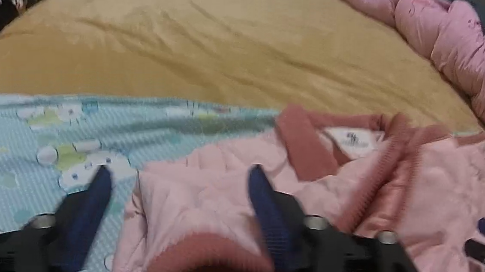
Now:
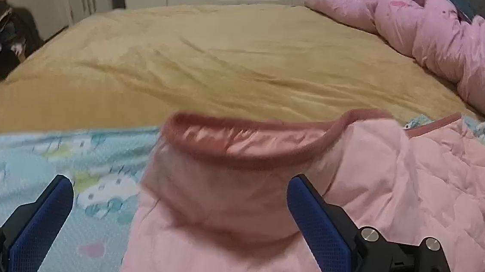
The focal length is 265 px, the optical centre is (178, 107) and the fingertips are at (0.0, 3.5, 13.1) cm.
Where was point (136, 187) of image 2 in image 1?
[128, 169]
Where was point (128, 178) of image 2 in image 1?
[120, 159]
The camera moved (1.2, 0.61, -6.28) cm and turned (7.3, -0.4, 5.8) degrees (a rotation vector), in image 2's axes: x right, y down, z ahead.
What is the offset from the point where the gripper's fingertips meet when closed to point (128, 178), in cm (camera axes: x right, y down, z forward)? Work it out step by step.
Same point in image 1: (120, 159)
Lens distortion: too large to triangulate
Depth ≈ 37.6 cm
Right of the camera ≈ -7.4 cm
Down from the camera ≈ 10.6 cm
Offset = (right, down, depth) - fingertips = (-7.4, 10.6, 37.6) - (0.0, 3.5, 13.1) = (-7.4, 7.1, 24.5) cm
If I closed now, would that point be between the fingertips? no
